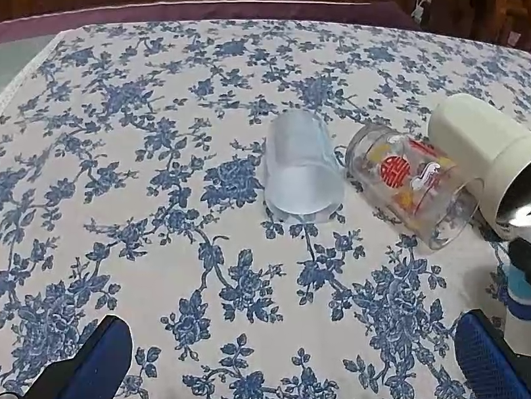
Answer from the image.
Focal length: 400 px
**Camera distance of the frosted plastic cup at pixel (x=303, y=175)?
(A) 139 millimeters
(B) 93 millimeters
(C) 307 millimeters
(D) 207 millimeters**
C

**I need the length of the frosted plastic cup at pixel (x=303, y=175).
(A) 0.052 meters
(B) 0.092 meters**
B

